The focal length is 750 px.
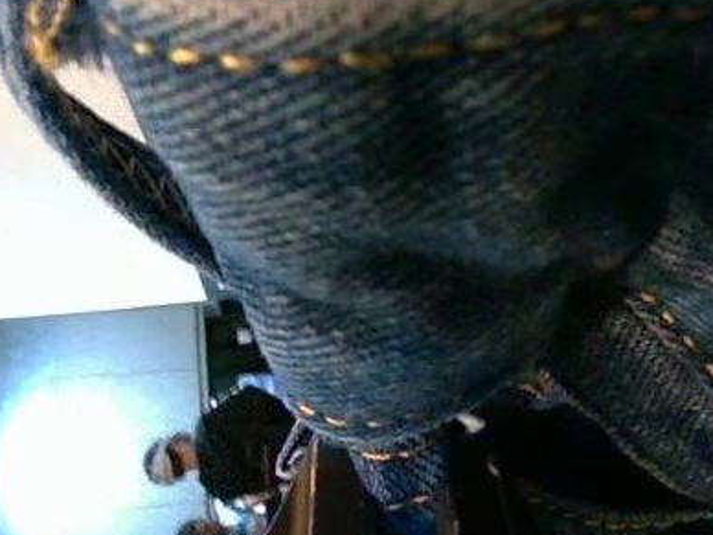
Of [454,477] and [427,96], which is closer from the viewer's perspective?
[427,96]

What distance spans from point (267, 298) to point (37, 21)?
0.100 ft

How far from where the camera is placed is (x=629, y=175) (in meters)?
0.062

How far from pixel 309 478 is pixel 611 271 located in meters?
0.037

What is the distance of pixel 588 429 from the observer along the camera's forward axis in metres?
0.091

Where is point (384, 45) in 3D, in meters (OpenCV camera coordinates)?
(0.002, -0.015, 0.054)

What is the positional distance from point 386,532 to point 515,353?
27 mm

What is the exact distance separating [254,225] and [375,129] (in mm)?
15

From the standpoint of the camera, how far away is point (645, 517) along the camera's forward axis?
88 mm

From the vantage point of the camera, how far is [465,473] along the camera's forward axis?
76mm

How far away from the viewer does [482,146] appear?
0.183 ft

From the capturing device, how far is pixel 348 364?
0.062m

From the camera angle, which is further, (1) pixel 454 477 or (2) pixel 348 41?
(1) pixel 454 477

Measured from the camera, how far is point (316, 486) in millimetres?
78

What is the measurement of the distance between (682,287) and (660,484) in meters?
0.033

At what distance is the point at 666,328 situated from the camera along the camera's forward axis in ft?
0.225

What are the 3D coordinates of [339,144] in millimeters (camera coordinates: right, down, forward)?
(-1, -9, 59)

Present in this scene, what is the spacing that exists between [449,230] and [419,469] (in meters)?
0.030

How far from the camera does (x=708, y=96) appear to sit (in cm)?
5.8

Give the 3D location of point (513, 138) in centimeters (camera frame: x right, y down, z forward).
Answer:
(1.1, -0.9, 5.6)
